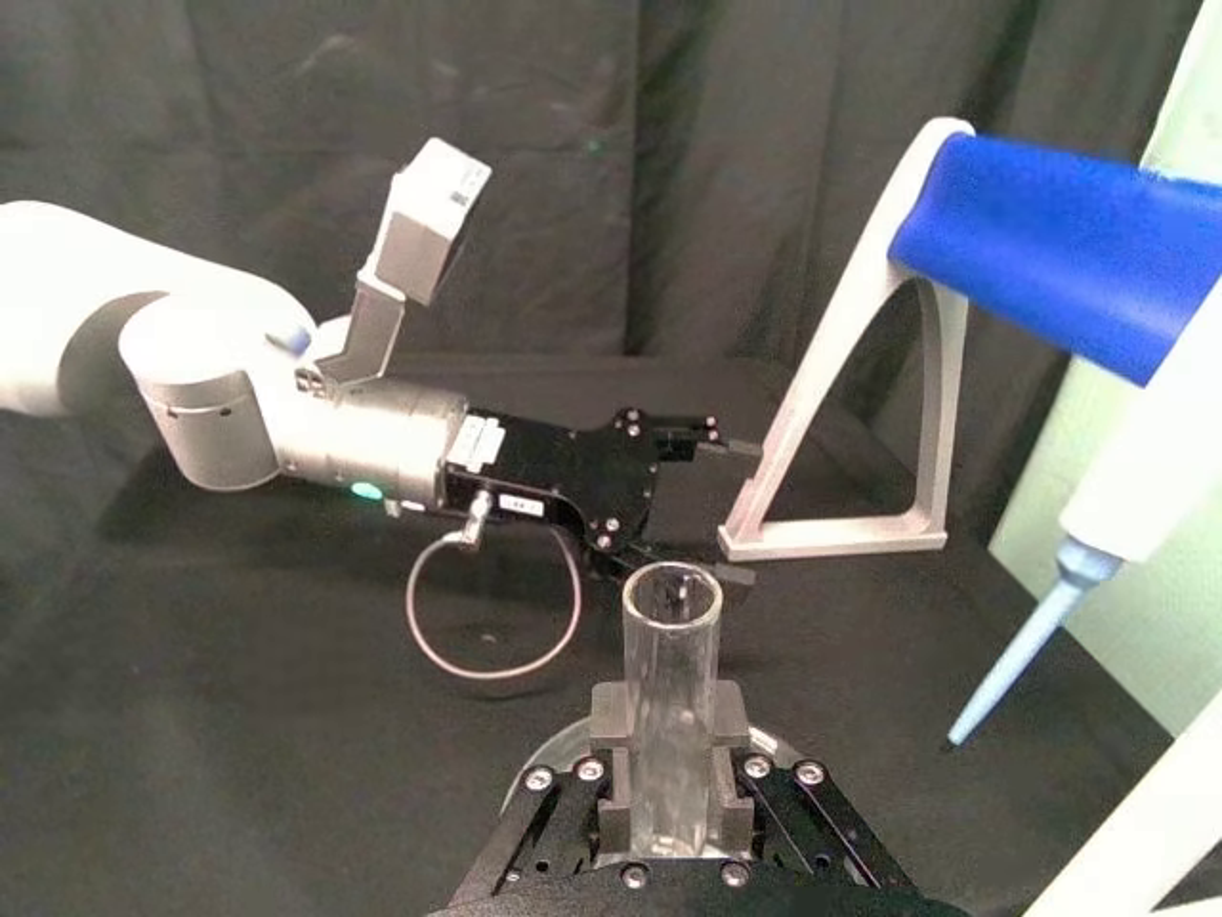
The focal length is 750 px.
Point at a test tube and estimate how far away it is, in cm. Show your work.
Location: (673, 600)
Edge pixels: (629, 709), (713, 709)
Size in the image = 713 − 629 = 84 px
True size ≈ 1.5 cm
Distance = focal length × true size ÷ size in the image = 750 × 1.5 ÷ 84 = 13.4 cm
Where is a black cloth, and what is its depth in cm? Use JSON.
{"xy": [231, 734], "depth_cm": 34.9}
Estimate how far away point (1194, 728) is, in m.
0.227
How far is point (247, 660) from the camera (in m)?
0.388
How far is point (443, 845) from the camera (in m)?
0.310
